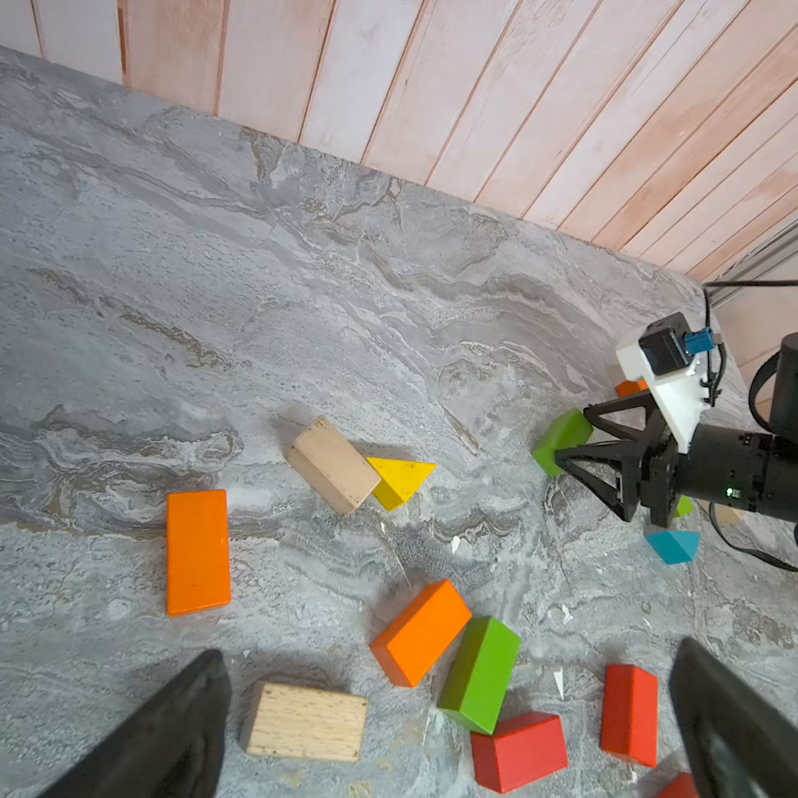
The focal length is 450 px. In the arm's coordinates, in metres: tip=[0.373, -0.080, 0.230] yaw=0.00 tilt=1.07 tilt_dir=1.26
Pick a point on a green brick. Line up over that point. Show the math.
Green brick: at (481, 674)
Where the gripper would land: (270, 674)
Error right in the image ≈ 0.126 m
Error up in the image ≈ 0.000 m
Image right, in the arm's axes = (cos(yaw), sin(yaw)) = (cos(0.00), sin(0.00)) = (1.000, 0.000)
Image up, in the arm's axes = (-sin(yaw), cos(yaw)) = (0.000, 1.000)
Move = error right × image right + error up × image up = 0.126 × (1.000, 0.000) + 0.000 × (0.000, 1.000) = (0.126, 0.000) m
Goal = tip + move = (0.373, -0.080) + (0.126, 0.000) = (0.499, -0.080) m
Length of the move = √(0.126² + 0.000²) = 0.126 m
Lined up before the move (within 0.02 m)? 0.126 ≥ 0.02, so no
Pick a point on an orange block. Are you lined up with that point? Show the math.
Orange block: at (414, 641)
Where the gripper would land: (270, 674)
Error right in the image ≈ 0.077 m
Error up in the image ≈ 0.017 m
Image right, in the arm's axes = (cos(yaw), sin(yaw)) = (cos(0.00), sin(0.00)) = (1.000, 0.000)
Image up, in the arm's axes = (-sin(yaw), cos(yaw)) = (0.000, 1.000)
Move = error right × image right + error up × image up = 0.077 × (1.000, 0.000) + 0.017 × (0.000, 1.000) = (0.077, 0.017) m
Goal = tip + move = (0.373, -0.080) + (0.077, 0.017) = (0.450, -0.063) m
Length of the move = √(0.077² + 0.017²) = 0.079 m
Lined up (within 0.02 m)? 0.079 ≥ 0.02, so no
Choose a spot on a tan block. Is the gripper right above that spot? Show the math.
Tan block: at (321, 455)
Where the gripper would land: (270, 674)
Error right in the image ≈ 0.004 m
Error up in the image ≈ 0.117 m
Image right, in the arm's axes = (cos(yaw), sin(yaw)) = (cos(0.00), sin(0.00)) = (1.000, 0.000)
Image up, in the arm's axes = (-sin(yaw), cos(yaw)) = (0.000, 1.000)
Move = error right × image right + error up × image up = 0.004 × (1.000, 0.000) + 0.117 × (0.000, 1.000) = (0.004, 0.117) m
Goal = tip + move = (0.373, -0.080) + (0.004, 0.117) = (0.377, 0.037) m
Length of the move = √(0.004² + 0.117²) = 0.117 m
Lined up (within 0.02 m)? 0.117 ≥ 0.02, so no
